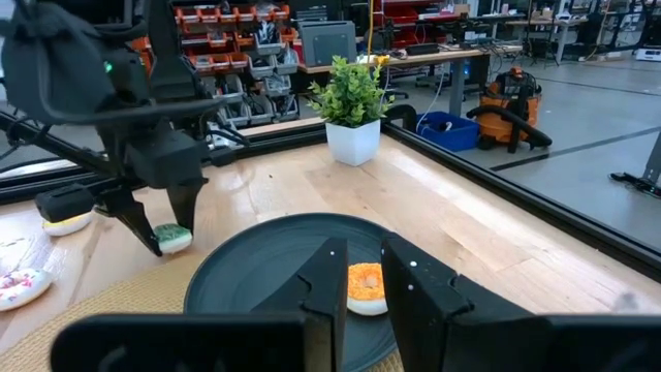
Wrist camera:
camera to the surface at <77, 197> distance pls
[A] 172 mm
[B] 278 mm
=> B
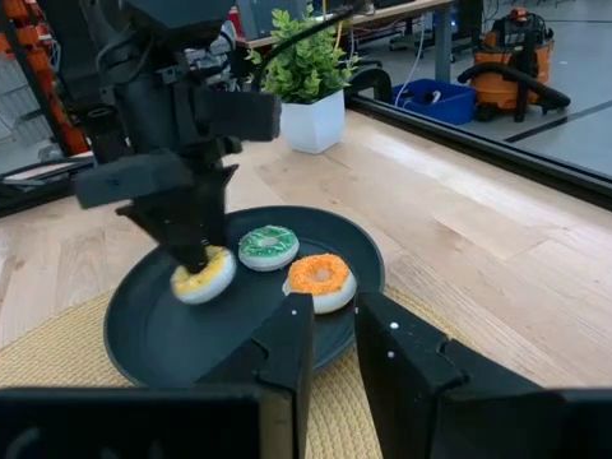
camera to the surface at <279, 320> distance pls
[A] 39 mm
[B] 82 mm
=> B
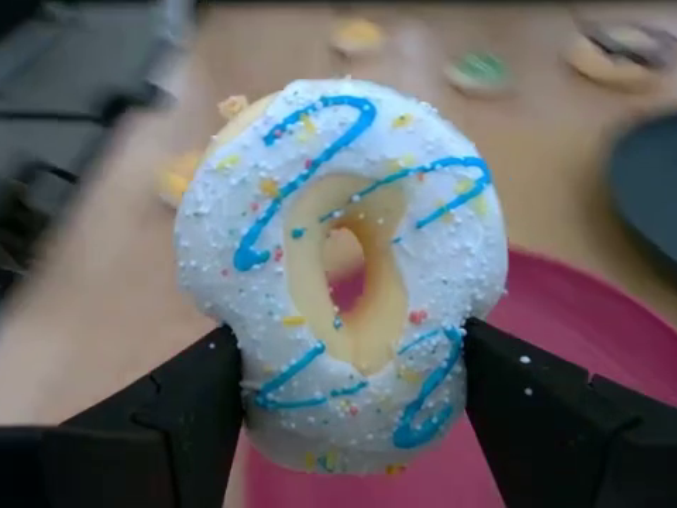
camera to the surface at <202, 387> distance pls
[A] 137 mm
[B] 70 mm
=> B
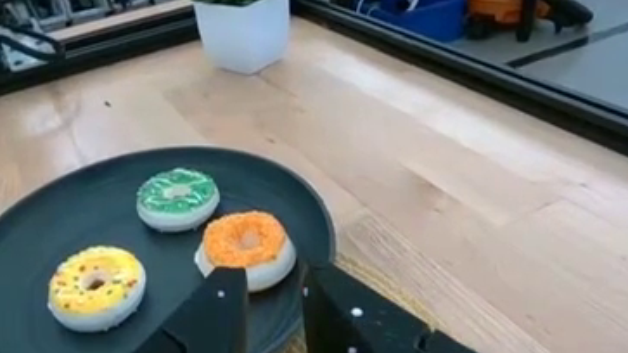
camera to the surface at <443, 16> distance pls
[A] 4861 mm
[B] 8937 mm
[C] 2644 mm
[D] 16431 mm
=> C
